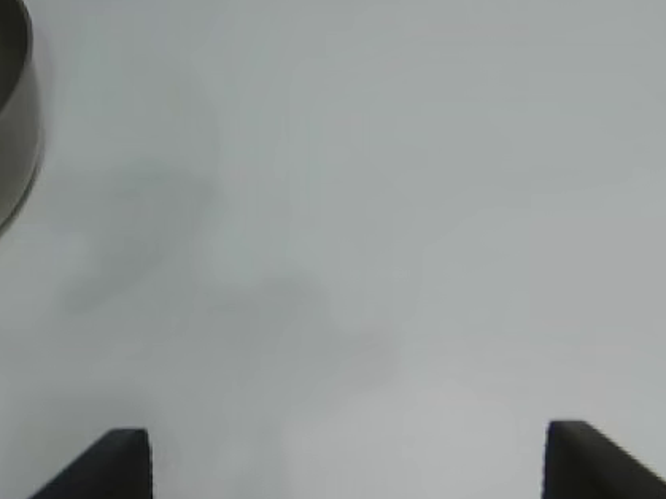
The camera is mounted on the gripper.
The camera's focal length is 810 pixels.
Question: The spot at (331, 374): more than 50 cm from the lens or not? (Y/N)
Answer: N

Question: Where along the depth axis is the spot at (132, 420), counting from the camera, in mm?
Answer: 350 mm

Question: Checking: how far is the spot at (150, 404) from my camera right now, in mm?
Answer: 355 mm

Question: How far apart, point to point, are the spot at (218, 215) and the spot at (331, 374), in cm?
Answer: 11.4 cm

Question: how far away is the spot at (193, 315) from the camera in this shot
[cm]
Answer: 38.5 cm

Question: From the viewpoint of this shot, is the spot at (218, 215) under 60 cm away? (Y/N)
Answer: Y

